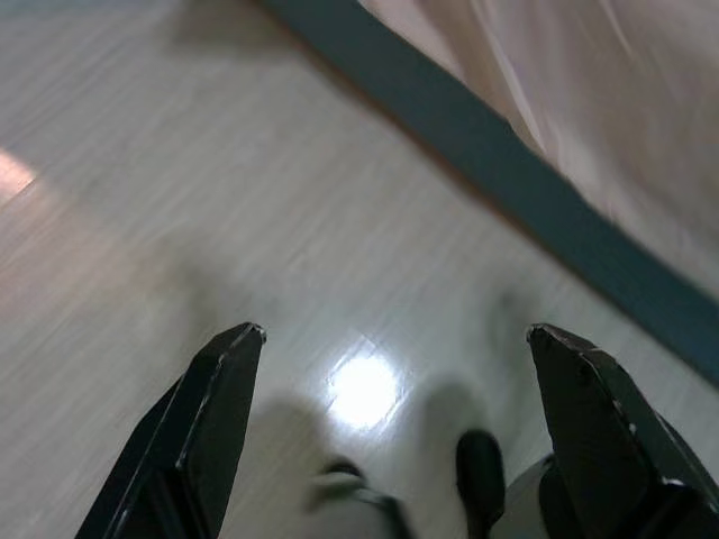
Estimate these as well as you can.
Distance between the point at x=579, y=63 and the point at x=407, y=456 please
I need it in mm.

521 millimetres

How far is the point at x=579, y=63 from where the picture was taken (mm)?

417 millimetres

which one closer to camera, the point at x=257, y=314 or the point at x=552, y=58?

The point at x=552, y=58

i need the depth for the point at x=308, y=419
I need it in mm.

641 millimetres

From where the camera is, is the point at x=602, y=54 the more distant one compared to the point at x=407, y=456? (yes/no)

No

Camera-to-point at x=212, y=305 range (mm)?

669 millimetres

